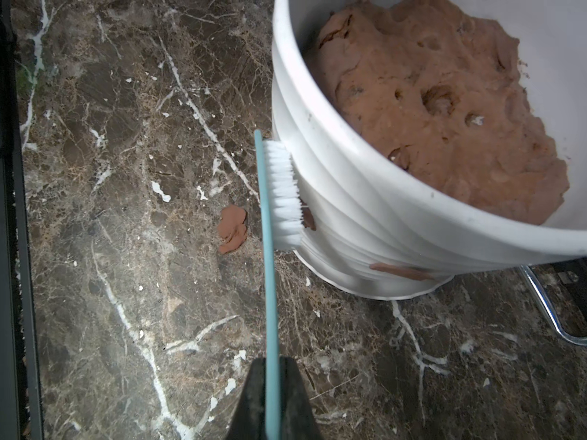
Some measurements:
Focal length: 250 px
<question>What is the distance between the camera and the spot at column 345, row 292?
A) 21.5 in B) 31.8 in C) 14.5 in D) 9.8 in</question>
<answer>D</answer>
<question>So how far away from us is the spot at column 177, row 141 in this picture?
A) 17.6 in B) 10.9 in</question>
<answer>B</answer>
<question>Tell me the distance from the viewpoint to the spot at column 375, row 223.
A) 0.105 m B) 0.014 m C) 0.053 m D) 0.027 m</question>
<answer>A</answer>
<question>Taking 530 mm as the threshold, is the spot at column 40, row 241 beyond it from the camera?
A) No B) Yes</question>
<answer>A</answer>
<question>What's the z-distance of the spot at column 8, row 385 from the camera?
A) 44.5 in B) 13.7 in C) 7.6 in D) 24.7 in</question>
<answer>C</answer>
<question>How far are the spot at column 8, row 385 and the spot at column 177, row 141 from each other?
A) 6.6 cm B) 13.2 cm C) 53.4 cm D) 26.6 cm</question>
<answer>D</answer>
